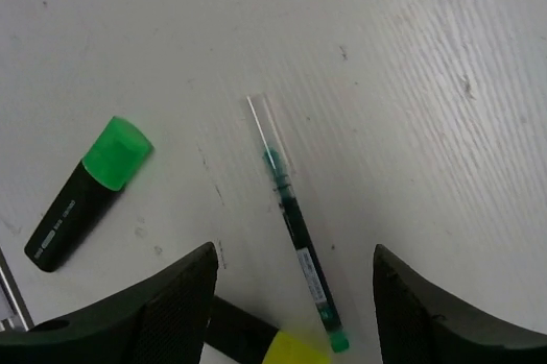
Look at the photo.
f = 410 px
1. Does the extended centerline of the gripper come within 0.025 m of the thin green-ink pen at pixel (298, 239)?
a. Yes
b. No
b.
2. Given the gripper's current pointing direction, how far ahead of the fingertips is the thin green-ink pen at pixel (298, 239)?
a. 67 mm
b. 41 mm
b.
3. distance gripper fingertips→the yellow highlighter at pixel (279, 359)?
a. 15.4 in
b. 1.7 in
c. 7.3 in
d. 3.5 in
d.
